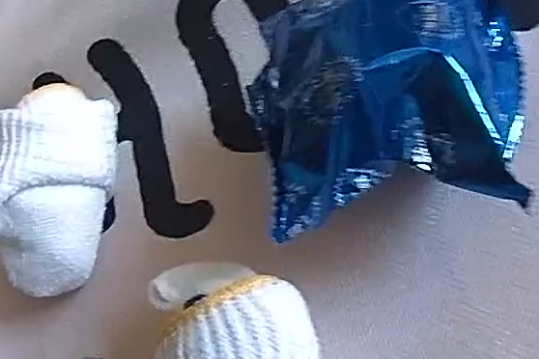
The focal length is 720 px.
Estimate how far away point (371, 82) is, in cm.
18.0
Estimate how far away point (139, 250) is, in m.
0.274
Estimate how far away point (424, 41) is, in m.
0.183
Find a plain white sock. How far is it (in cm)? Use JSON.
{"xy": [49, 180], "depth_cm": 25.1}
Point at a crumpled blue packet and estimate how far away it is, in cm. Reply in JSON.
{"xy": [389, 94], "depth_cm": 18.2}
